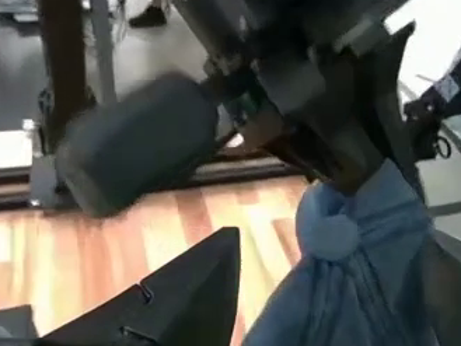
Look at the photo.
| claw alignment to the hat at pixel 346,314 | 10 millimeters to the right; 53 millimeters down |
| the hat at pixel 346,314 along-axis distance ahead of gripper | 50 millimeters |
